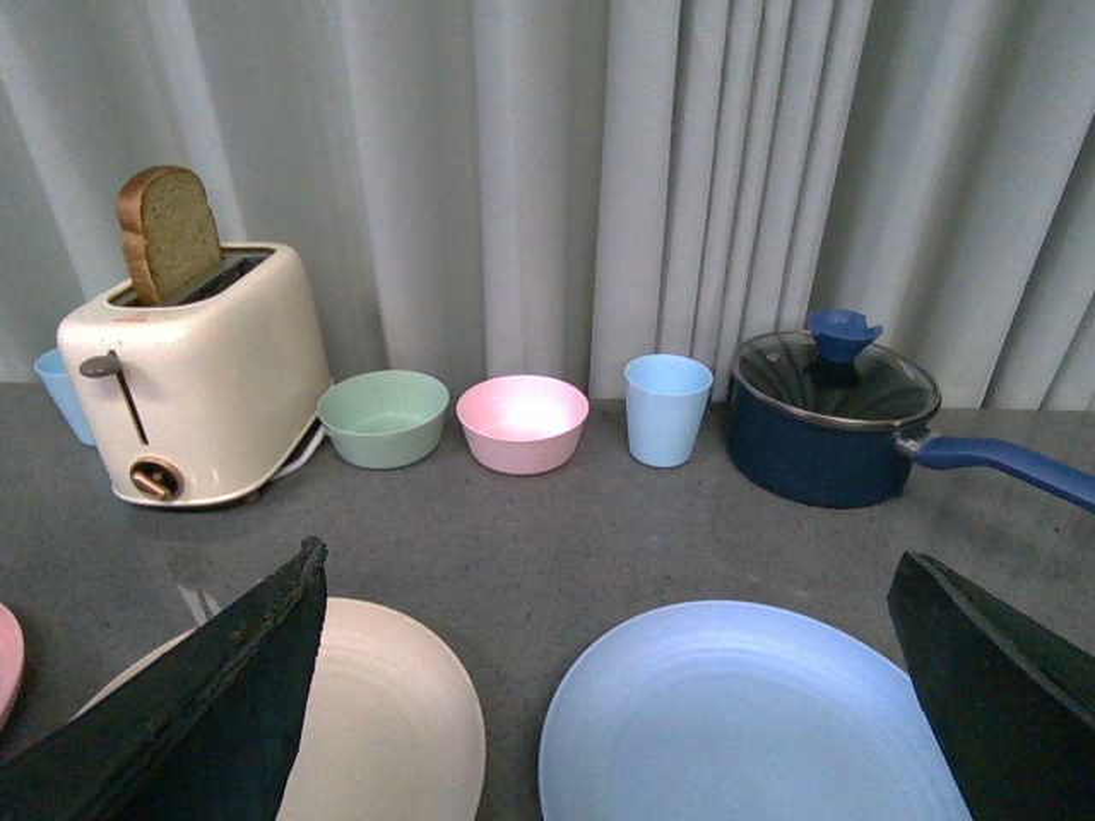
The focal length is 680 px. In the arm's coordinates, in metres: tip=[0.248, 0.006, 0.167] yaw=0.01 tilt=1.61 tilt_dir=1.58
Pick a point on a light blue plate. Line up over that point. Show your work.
Light blue plate: pixel (724, 710)
Spot straight below the gripper: below the picture
Error right in the picture ≈ 0.085 m
Error up in the picture ≈ 0.189 m
Picture right, in the arm's axes = (cos(yaw), sin(yaw)) = (cos(0.01), sin(0.01)) = (1.000, 0.010)
Picture up, in the arm's axes = (-sin(yaw), cos(yaw)) = (-0.010, 1.000)
Move = error right × picture right + error up × picture up = 0.085 × (1.000, 0.010) + 0.189 × (-0.010, 1.000) = (0.083, 0.190) m
Goal = tip + move = (0.248, 0.006) + (0.083, 0.190) = (0.331, 0.196) m
Distance to move = √(0.083² + 0.190²) = 0.207 m
Lined up before the move (within 0.02 m)? 0.207 ≥ 0.02, so no
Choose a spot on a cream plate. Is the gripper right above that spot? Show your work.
Cream plate: pixel (394, 743)
Spot straight below the gripper: below the picture
Error right in the picture ≈ -0.098 m
Error up in the picture ≈ 0.162 m
Picture right, in the arm's axes = (cos(yaw), sin(yaw)) = (cos(0.01), sin(0.01)) = (1.000, 0.010)
Picture up, in the arm's axes = (-sin(yaw), cos(yaw)) = (-0.010, 1.000)
Move = error right × picture right + error up × picture up = -0.098 × (1.000, 0.010) + 0.162 × (-0.010, 1.000) = (-0.100, 0.161) m
Goal = tip + move = (0.248, 0.006) + (-0.100, 0.161) = (0.148, 0.167) m
Distance to move = √((-0.100)² + 0.161²) = 0.190 m
Lined up (within 0.02 m)? 0.190 ≥ 0.02, so no
